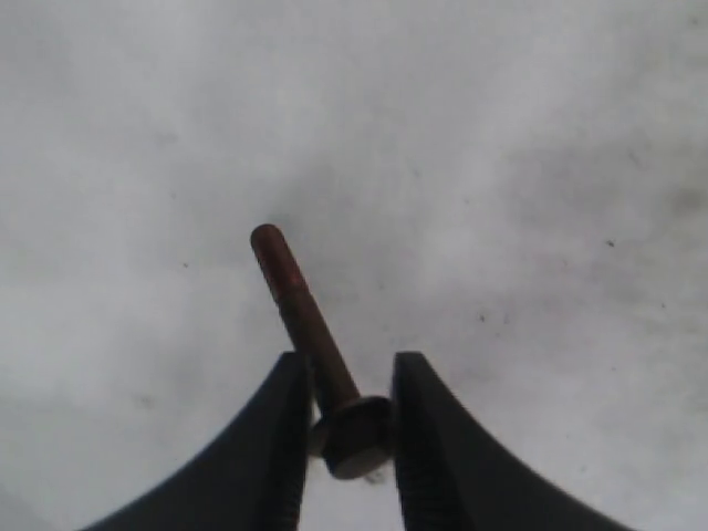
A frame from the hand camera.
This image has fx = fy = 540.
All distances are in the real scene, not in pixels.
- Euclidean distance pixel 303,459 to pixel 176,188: 10.6 centimetres
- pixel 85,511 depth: 28.2 centimetres
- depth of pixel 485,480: 7.0 centimetres
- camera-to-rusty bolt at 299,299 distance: 14.0 centimetres
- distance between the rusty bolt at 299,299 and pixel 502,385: 11.4 centimetres
